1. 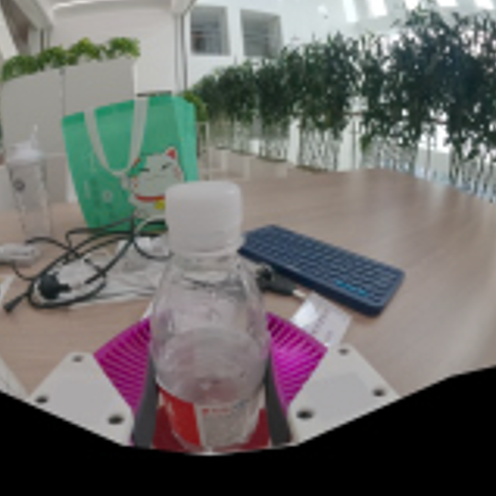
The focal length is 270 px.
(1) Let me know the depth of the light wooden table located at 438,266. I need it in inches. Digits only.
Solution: 14.6
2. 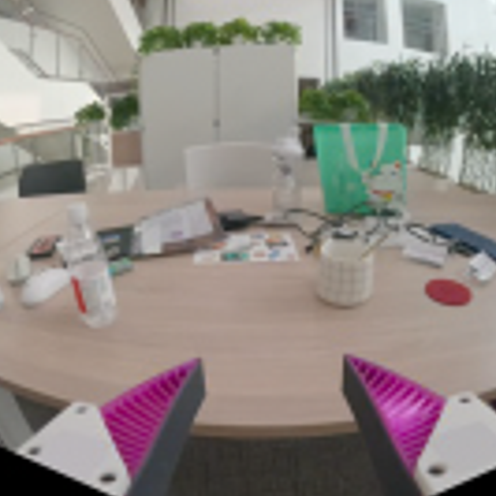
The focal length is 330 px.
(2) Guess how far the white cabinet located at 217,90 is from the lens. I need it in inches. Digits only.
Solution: 109.8
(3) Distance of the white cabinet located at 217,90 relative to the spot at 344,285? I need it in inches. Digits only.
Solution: 110.8
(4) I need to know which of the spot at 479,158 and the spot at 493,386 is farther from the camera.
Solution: spot at 479,158
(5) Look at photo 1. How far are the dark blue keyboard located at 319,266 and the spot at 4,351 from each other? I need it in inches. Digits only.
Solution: 16.2
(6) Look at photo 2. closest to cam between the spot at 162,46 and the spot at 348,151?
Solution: spot at 348,151
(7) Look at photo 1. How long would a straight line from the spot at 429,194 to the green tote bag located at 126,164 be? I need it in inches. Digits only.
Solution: 37.2
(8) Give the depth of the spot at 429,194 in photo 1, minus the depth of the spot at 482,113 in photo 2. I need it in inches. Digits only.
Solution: -55.7
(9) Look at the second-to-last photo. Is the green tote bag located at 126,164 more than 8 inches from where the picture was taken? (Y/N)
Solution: Y
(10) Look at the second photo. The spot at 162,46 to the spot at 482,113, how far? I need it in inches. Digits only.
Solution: 121.7
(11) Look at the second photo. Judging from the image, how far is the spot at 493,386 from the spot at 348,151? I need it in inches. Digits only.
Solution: 26.3
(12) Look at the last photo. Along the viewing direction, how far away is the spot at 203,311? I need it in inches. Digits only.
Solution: 18.4
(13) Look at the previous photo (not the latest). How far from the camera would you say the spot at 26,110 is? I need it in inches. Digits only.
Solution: 67.6
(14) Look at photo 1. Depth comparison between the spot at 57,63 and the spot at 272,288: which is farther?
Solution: spot at 57,63
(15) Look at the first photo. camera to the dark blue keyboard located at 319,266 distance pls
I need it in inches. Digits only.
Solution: 14.5
